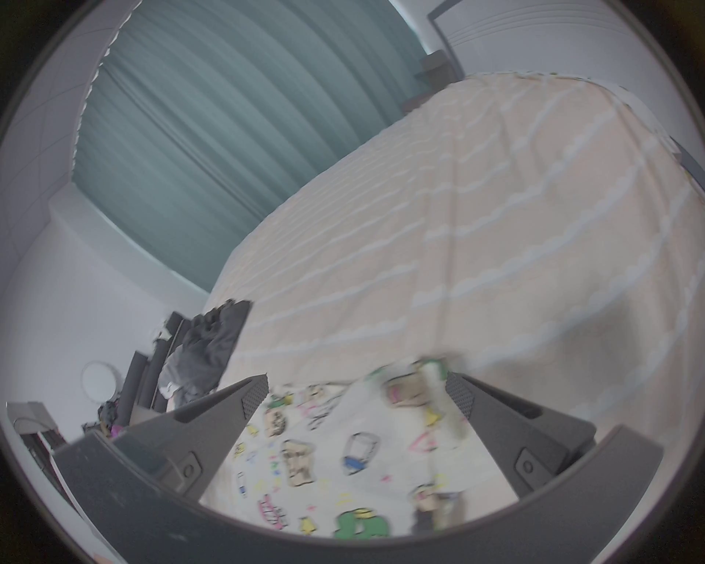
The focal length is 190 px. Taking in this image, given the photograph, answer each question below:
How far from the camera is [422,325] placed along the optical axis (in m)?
0.192

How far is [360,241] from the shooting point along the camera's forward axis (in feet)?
1.182

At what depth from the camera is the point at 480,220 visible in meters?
0.211

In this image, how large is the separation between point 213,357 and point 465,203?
25.61 inches

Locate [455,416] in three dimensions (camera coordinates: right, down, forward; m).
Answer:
(0.076, 0.099, 0.111)

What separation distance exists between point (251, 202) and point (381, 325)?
167.2cm

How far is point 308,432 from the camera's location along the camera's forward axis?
147mm

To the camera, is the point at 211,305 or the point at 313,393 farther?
the point at 211,305

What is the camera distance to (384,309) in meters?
0.238

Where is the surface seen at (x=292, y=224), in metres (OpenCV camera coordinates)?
(-0.240, -0.231, 0.725)

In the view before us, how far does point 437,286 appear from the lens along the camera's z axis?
0.668 feet

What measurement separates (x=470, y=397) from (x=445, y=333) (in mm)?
116

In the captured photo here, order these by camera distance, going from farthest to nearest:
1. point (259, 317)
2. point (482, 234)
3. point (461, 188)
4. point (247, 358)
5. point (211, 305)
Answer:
point (211, 305)
point (259, 317)
point (247, 358)
point (461, 188)
point (482, 234)

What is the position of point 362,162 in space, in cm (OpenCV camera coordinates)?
(4.0, -47.4, 67.9)

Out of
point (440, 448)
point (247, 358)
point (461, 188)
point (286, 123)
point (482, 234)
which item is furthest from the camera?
point (286, 123)

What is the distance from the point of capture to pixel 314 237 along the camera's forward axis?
509mm

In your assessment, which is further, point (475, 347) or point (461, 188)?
point (461, 188)

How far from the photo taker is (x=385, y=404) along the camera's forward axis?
0.441 ft

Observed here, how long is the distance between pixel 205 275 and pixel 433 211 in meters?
2.624

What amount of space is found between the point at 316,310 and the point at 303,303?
0.152ft

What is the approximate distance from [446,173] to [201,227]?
210.3 centimetres

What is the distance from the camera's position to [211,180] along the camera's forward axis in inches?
48.41

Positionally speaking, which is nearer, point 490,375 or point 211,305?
point 490,375
